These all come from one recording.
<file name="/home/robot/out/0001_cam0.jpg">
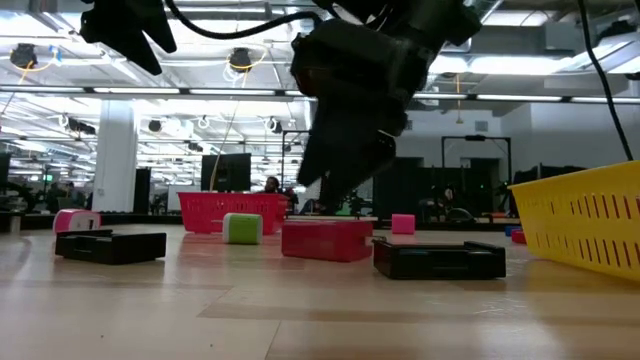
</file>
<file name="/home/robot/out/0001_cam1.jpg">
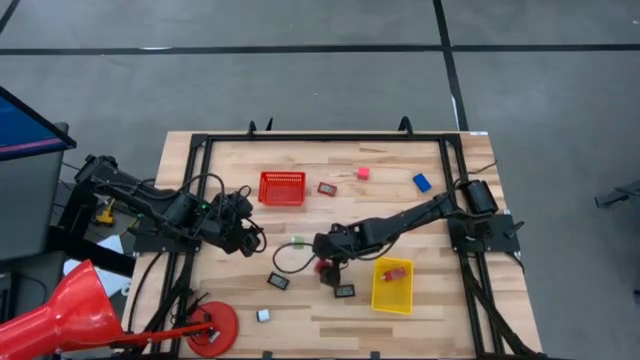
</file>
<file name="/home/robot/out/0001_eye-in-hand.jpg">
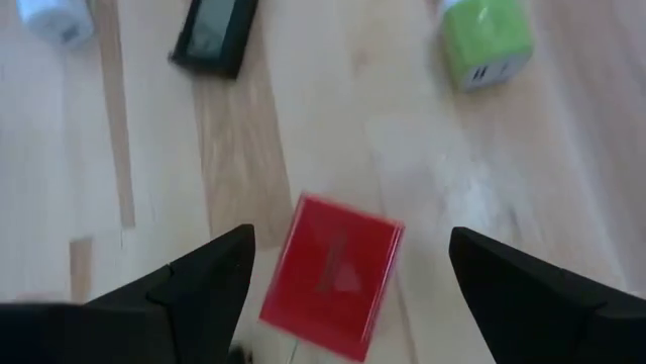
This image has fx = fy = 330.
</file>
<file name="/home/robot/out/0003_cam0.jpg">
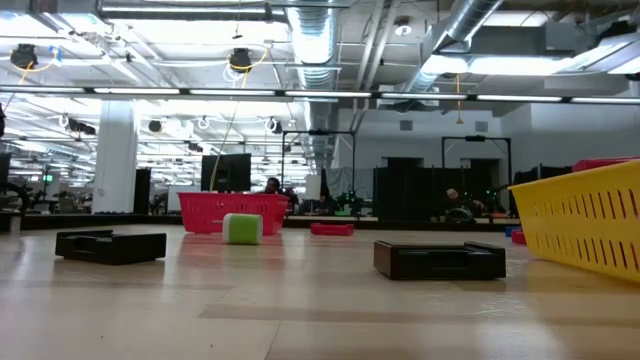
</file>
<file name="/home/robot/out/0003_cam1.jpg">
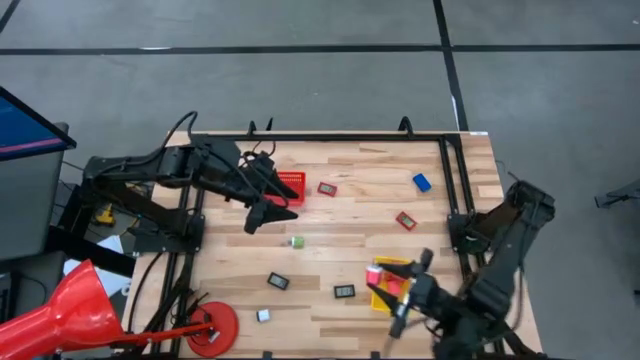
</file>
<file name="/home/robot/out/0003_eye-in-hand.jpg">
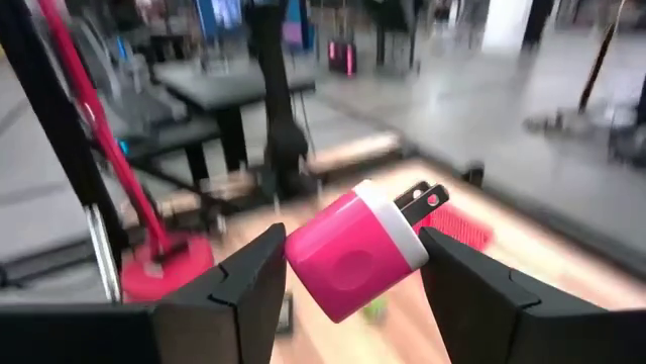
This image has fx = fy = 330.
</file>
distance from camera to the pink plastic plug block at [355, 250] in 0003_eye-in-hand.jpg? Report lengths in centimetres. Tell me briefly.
It's roughly 9.1 cm from the lens.
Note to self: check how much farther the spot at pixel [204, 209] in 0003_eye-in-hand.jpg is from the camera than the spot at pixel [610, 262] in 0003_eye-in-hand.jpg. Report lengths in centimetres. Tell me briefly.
15.9 cm farther.
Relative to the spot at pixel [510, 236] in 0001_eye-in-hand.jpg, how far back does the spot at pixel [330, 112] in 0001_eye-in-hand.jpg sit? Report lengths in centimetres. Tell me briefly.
The spot at pixel [330, 112] in 0001_eye-in-hand.jpg sits 2.6 cm further back.
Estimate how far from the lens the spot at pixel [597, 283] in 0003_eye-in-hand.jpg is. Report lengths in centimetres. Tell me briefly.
Approximately 51.5 cm.
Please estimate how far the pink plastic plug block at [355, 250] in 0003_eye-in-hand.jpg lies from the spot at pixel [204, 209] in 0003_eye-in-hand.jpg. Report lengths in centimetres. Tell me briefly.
About 66.8 cm apart.
